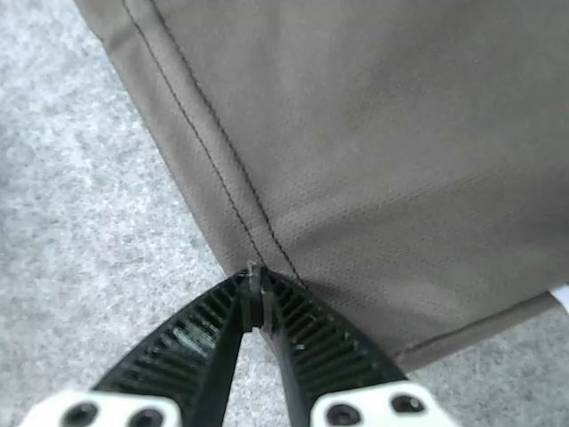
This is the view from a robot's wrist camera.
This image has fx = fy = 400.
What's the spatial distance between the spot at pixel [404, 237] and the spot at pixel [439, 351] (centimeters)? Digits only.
3.8

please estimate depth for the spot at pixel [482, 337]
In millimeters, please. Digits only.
123

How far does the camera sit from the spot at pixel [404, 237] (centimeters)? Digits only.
11.7

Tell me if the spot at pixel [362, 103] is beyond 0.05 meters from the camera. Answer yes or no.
yes

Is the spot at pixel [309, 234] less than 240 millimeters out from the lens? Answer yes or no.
yes

